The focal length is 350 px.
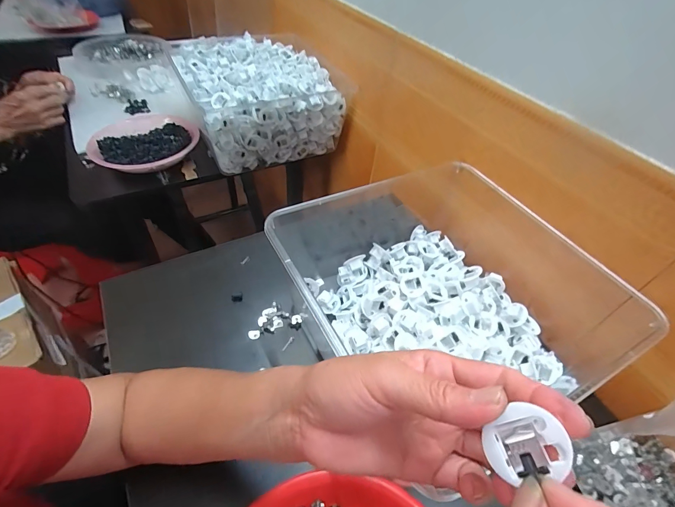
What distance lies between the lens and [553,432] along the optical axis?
14.4cm

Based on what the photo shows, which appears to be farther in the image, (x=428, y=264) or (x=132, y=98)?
(x=132, y=98)

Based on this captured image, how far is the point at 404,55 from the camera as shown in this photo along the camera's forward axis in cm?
53.9

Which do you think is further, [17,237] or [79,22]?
[79,22]

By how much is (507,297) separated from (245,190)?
60.0 cm

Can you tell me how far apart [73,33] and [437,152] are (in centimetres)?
108.5

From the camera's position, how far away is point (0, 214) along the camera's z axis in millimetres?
810

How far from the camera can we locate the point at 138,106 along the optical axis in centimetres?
78.4

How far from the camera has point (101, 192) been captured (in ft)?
1.97

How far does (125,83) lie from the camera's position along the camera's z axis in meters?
0.81

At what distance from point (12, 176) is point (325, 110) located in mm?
765

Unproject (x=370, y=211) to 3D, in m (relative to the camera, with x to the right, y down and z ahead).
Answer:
(0.055, -0.070, 0.576)

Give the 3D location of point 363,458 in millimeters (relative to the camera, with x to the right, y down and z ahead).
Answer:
(14, 113, 191)

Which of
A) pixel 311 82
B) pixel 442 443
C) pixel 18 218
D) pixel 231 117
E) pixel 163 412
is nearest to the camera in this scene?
pixel 442 443

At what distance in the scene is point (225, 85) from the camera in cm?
60.5

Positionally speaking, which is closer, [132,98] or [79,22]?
[132,98]

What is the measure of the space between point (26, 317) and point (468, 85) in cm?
95.1

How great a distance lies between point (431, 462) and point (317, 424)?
6.8cm

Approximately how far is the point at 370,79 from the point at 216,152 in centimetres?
31.9

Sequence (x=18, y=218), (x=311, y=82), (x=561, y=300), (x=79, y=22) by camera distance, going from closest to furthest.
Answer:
(x=561, y=300) → (x=311, y=82) → (x=18, y=218) → (x=79, y=22)

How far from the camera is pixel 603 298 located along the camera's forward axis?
417 mm

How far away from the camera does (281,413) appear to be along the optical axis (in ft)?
0.68

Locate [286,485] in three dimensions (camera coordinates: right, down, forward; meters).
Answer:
(-0.047, 0.214, 0.319)
